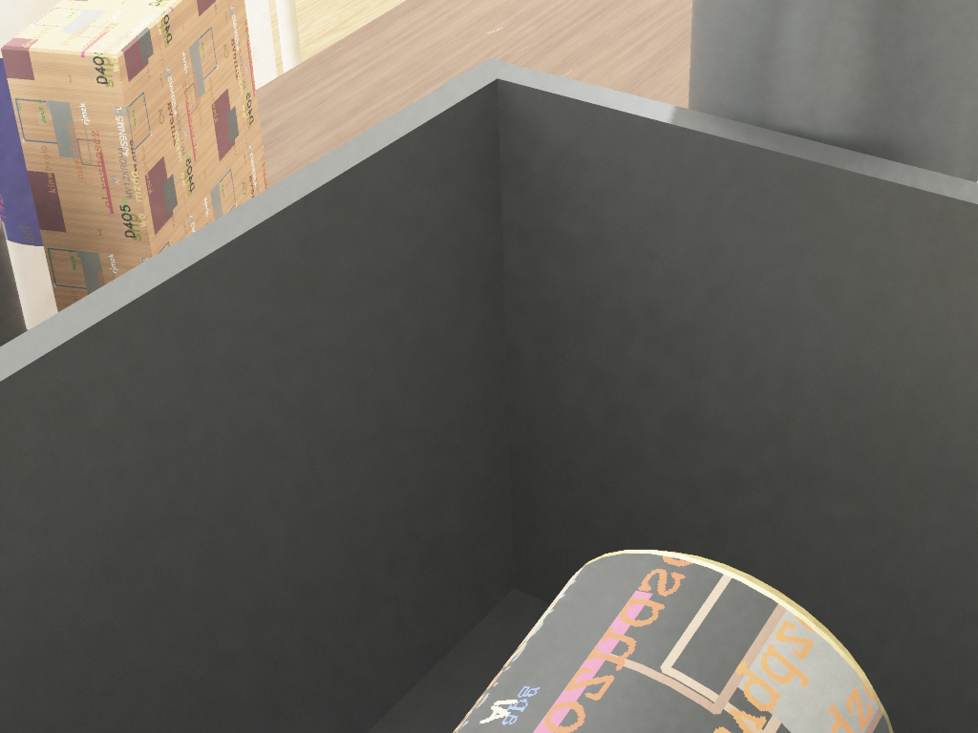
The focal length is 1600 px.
**From the camera's viewpoint, is the spot at pixel (507, 521) closer in than the spot at pixel (279, 636)?**
no

**What is the distance between the camera and the spot at pixel (15, 155), in metres?**
0.577

**For the log: distance between the spot at pixel (432, 724) and the spot at pixel (279, 636), in metres?**
0.071

